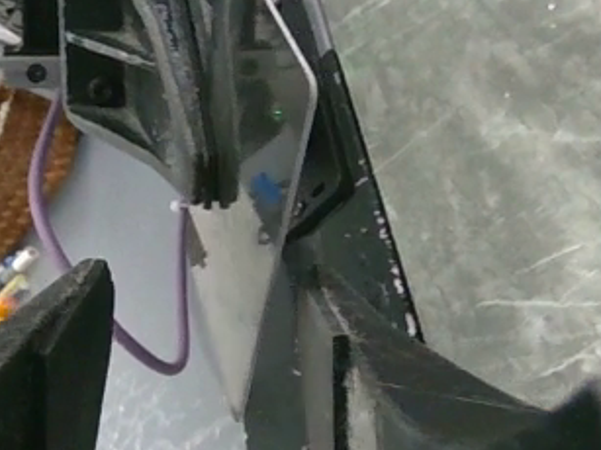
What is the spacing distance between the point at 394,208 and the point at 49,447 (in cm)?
30.1

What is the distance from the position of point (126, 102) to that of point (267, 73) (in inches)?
3.78

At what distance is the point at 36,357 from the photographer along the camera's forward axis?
0.308 feet

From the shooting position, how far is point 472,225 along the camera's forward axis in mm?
343

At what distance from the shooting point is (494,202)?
1.111ft

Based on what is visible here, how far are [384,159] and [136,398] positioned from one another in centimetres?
23.9

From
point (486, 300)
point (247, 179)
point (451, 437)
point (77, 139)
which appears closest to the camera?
point (451, 437)

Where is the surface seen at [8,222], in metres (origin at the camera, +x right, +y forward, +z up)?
(-0.311, 0.797, 0.003)

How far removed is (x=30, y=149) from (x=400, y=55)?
0.468 meters

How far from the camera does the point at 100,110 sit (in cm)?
21.3

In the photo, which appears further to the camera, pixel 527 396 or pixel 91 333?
pixel 527 396

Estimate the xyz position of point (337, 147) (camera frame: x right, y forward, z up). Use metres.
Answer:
(0.020, 0.431, 0.043)

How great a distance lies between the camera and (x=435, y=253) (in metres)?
0.354

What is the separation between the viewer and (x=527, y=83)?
347 millimetres

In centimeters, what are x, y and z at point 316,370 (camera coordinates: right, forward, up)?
(0.2, 12.0, -2.2)

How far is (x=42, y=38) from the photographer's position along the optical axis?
22.2 centimetres

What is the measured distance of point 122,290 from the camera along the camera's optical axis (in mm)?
591

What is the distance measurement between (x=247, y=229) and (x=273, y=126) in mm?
26

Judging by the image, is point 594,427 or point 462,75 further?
point 462,75

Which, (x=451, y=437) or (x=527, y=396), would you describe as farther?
(x=527, y=396)

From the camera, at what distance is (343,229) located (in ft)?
1.344

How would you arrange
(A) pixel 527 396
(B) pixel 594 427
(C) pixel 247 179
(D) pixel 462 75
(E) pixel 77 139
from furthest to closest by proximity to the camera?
(E) pixel 77 139 > (D) pixel 462 75 > (A) pixel 527 396 > (C) pixel 247 179 > (B) pixel 594 427
